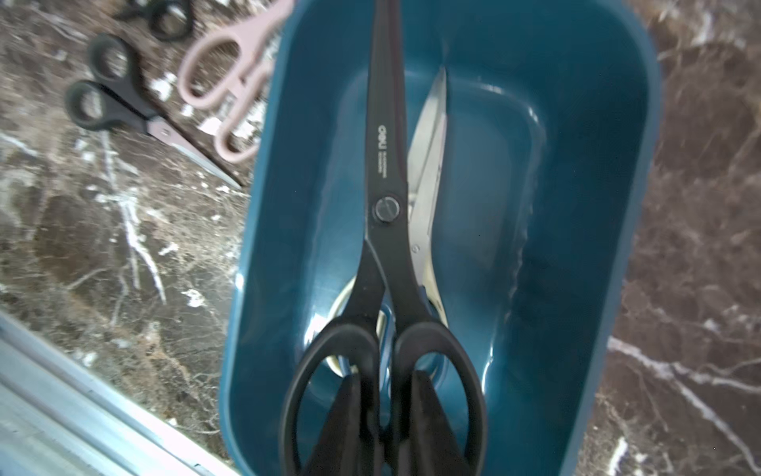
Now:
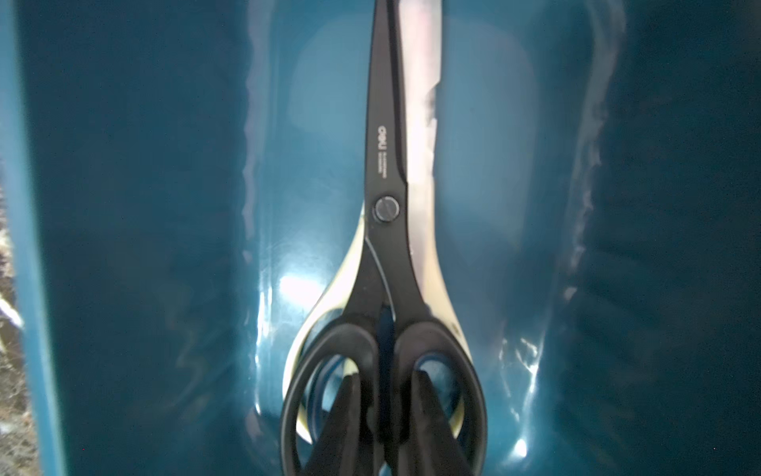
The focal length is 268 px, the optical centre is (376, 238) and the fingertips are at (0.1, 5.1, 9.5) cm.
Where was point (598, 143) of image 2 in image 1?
[532, 199]
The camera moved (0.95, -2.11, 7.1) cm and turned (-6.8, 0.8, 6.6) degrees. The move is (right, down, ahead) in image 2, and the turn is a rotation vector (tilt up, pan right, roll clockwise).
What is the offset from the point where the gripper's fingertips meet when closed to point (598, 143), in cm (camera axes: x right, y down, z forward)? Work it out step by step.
In image 1: (532, 199)
Lens distortion: small
With the camera's turn undone = (532, 199) rotated by (6.8, -0.8, -6.6) degrees = (524, 148)
Parallax in x = 524 - 598 = -74 px
Pixels from centre = 524 - 376 = 148 px
Depth = (focal length × move right - pixels from centre × move ahead) / parallax = (268 × 0.95 - 148 × 7.1) / (-74) = (254.6 - 1050.8) / (-74) = -796.2 / (-74) = 10.8 cm
Right of the camera ≈ 9.0 cm
Down from the camera ≈ -3.5 cm
Offset = (right, down, depth) - fingertips = (9.0, -3.5, 10.8) - (0.1, 5.1, 9.5) = (8.9, -8.6, 1.3) cm
Between the fingers? no
